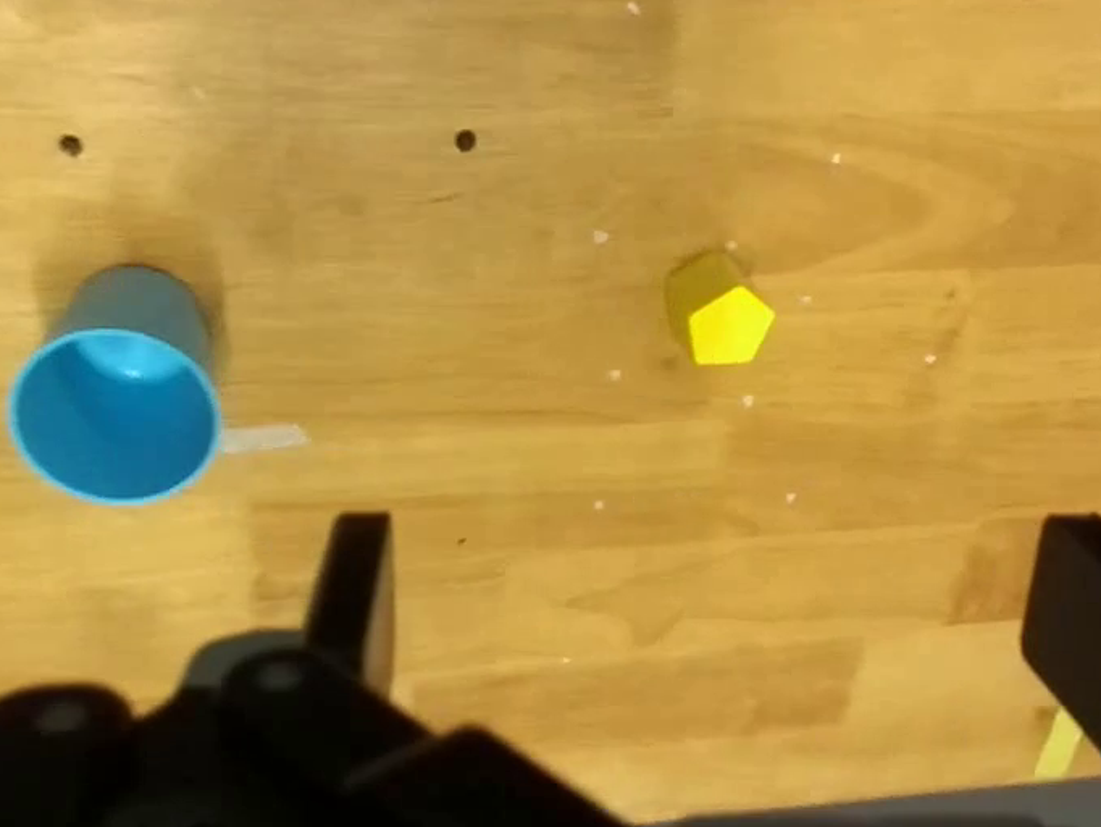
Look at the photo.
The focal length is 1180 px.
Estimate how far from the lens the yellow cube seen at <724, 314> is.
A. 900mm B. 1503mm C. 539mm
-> C
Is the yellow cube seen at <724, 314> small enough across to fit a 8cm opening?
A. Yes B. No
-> A
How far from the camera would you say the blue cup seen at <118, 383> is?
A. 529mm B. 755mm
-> A
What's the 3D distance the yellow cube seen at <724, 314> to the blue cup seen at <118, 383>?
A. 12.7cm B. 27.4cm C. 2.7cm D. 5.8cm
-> B
